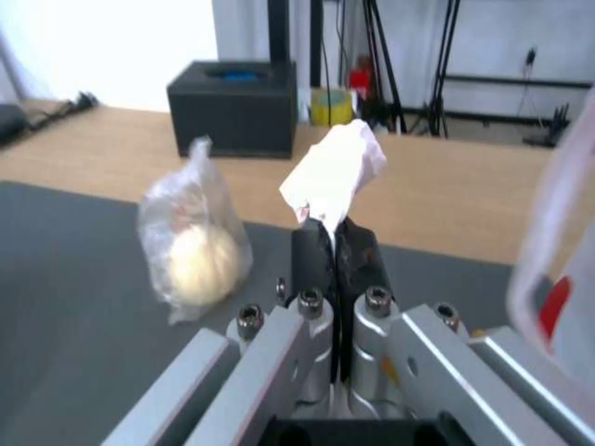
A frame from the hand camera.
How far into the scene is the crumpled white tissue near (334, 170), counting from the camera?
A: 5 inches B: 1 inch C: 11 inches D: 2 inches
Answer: A
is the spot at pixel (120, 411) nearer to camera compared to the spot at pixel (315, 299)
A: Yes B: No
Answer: B
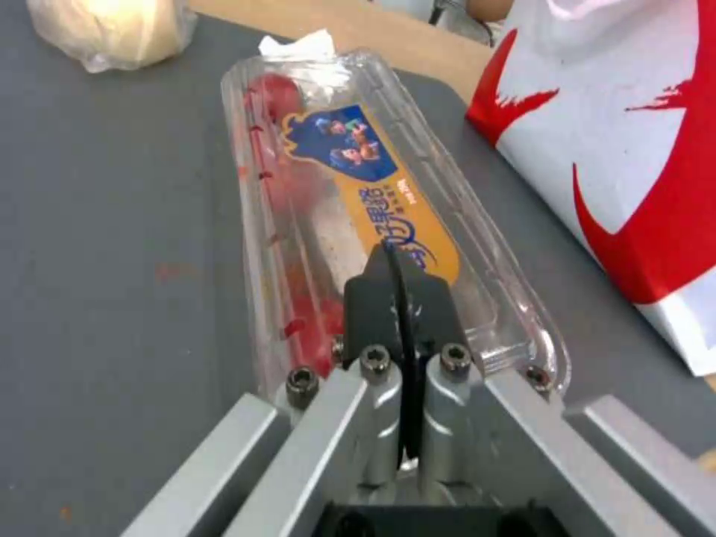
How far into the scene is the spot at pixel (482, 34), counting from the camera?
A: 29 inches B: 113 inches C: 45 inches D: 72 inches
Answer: D
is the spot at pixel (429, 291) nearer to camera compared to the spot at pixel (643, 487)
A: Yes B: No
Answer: B
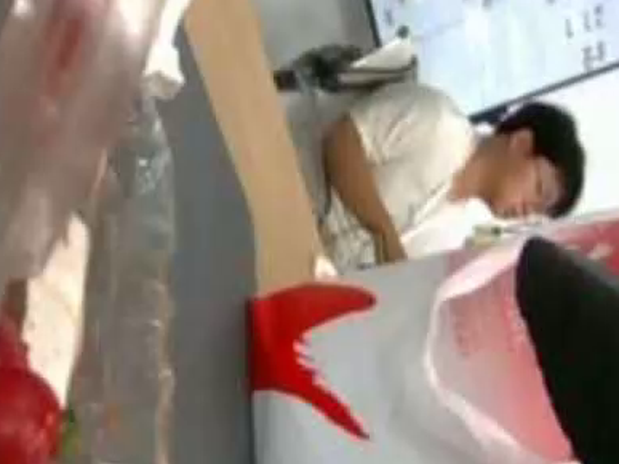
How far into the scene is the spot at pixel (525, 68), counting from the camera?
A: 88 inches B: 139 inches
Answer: B
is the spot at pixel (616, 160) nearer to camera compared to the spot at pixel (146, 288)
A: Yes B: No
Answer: B
